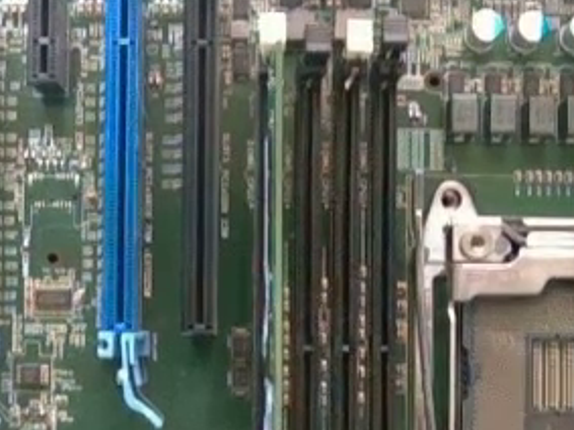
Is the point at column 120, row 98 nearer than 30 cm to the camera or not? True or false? true
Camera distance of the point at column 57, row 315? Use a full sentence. From where the picture was taken, the point at column 57, row 315 is about 21.2 cm away.
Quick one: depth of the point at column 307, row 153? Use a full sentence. From the viewpoint of this photo, the point at column 307, row 153 is 22.1 cm away.
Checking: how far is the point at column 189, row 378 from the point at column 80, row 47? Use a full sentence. In the real scene, the point at column 189, row 378 and the point at column 80, row 47 are separated by 9.5 cm, point to point.
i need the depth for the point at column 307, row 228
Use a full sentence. Measured from the camera, the point at column 307, row 228 is 21.7 cm away.
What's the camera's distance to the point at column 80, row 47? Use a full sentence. From where the picture was taken, the point at column 80, row 47 is about 22.3 cm away.
